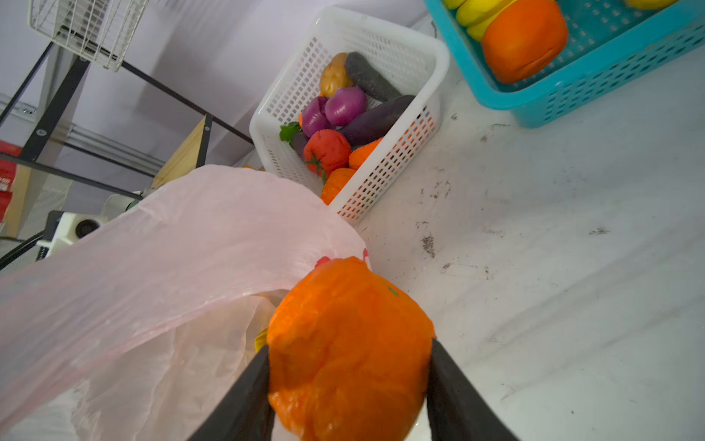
### At what distance from the camera does the round orange fruit at pixel (349,335) appear? (Unit: cm)
about 7.9 centimeters

### How far does pixel (393,52) lie from the point of view of this shot? (Unit: cm)
about 33.7 centimeters

### If I drew a straight line from pixel (393,52) to the round orange fruit at pixel (349,335), how long would it be? (Unit: cm)
about 36.0 centimeters

### distance camera pixel (396,331)
(Unit: cm)
about 8.2 centimeters

### How far away from the viewer does pixel (568,197) sit? (Unit: cm)
about 23.9 centimeters

### For this image, determine the depth of pixel (546,94). (Unit: cm)
about 18.5 centimeters

